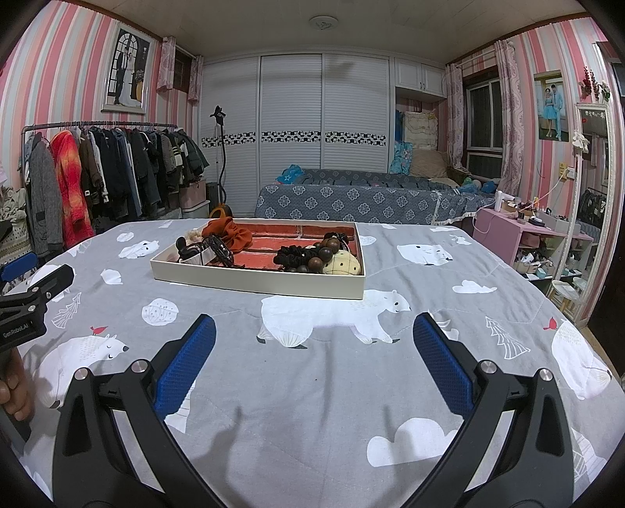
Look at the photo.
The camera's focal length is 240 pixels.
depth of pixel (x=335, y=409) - 0.15 m
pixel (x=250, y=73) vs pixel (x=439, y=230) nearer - Pixel (x=439, y=230)
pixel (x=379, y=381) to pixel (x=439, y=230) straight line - 0.49 m
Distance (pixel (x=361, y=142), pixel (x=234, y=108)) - 1.99 m
